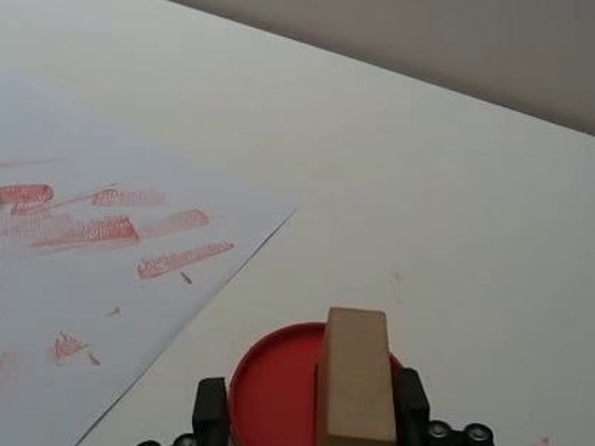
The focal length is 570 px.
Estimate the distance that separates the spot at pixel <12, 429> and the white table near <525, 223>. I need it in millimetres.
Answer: 241 mm.
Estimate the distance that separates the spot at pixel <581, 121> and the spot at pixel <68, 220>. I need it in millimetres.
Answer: 308 mm.
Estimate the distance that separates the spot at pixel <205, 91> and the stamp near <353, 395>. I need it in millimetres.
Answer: 234 mm.
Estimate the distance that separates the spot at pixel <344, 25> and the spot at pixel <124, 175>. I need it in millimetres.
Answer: 197 mm.
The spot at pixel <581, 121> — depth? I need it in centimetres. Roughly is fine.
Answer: 36 cm.
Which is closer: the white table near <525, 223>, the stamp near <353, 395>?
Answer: The stamp.
